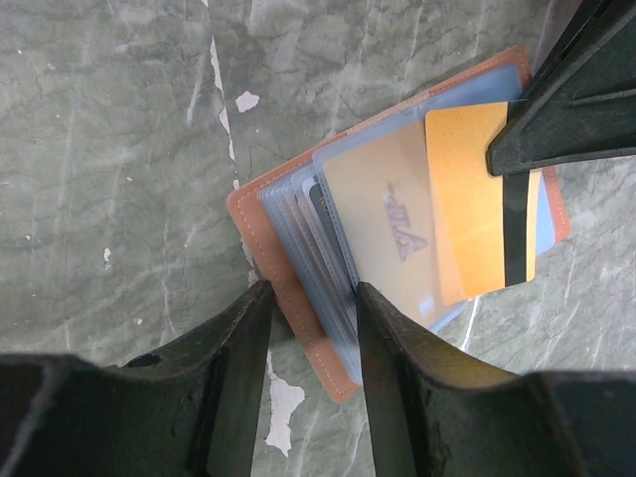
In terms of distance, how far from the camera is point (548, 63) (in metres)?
0.16

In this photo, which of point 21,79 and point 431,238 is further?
point 431,238

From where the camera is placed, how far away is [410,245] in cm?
16.1

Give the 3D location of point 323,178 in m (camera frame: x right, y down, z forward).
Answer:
(0.002, -0.022, 0.137)

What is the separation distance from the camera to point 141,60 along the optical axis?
0.417ft

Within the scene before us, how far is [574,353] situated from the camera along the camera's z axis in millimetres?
255

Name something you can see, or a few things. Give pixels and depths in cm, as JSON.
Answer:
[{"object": "beige card", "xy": [383, 220], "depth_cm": 15.2}, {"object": "gold card", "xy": [477, 198], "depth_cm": 17.0}, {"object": "card holder", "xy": [256, 214], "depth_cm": 14.9}]

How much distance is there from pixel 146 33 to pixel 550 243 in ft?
0.69

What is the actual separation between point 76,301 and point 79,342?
15 millimetres

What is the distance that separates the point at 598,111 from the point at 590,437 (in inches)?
6.42

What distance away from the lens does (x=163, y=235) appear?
0.14 meters

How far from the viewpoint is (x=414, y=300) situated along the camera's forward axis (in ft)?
0.54

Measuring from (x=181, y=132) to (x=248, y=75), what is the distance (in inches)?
1.29

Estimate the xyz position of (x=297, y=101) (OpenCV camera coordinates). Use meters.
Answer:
(-0.008, -0.054, 0.151)

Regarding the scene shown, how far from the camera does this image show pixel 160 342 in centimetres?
14.4

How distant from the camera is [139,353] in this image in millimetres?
142

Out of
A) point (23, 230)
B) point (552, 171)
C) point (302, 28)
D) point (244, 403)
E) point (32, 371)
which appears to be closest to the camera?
point (32, 371)

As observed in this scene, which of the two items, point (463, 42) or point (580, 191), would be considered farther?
point (580, 191)
